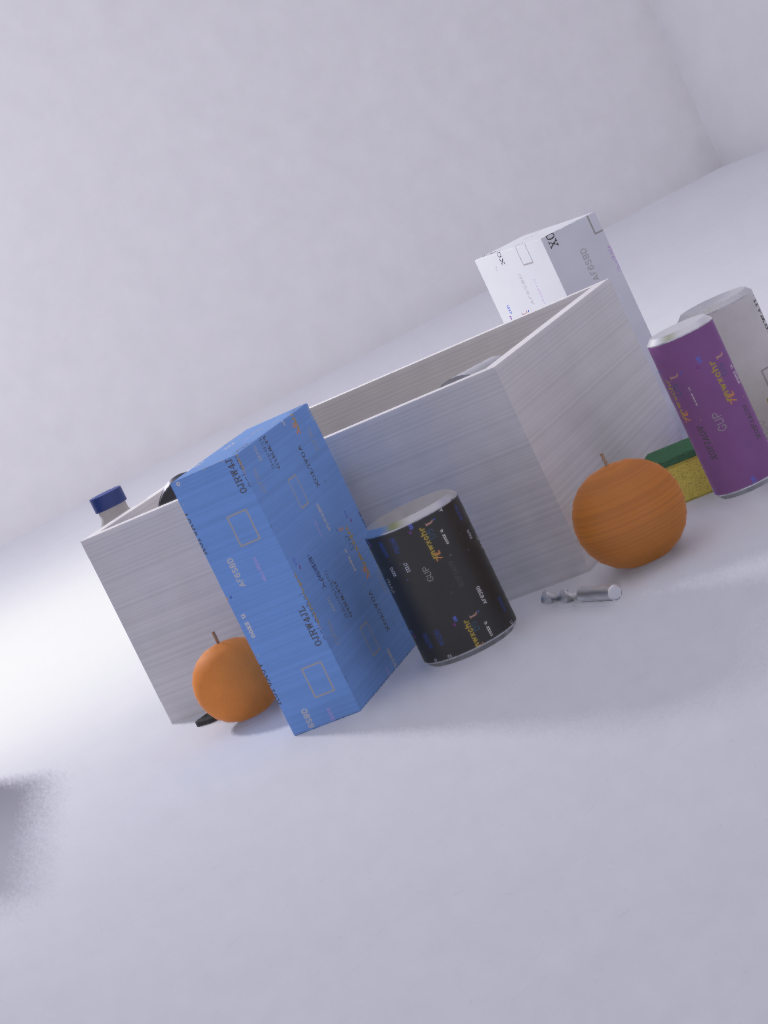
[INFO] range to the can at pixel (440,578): 165cm.
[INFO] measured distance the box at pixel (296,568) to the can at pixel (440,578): 10cm.
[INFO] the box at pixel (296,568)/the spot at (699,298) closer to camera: The box at pixel (296,568).
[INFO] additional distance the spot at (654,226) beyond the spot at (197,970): 338cm.
